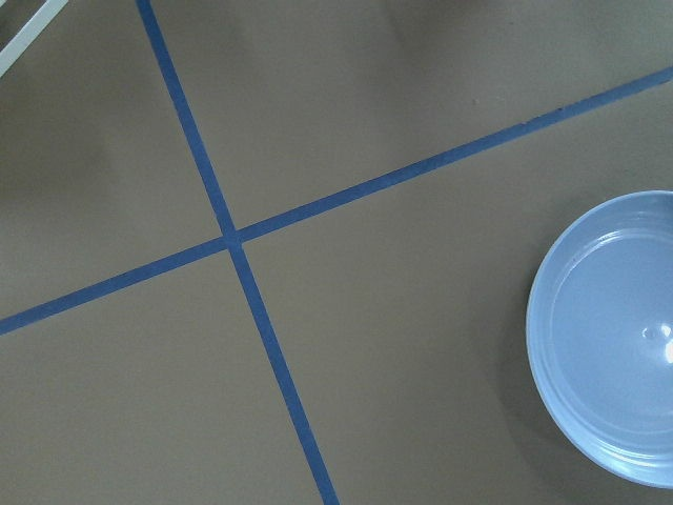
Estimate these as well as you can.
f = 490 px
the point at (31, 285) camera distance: 0.335 m
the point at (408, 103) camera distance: 0.363 m
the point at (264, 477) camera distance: 0.329 m
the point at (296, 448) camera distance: 0.332 m
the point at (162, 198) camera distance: 0.347 m
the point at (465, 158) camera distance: 0.361 m
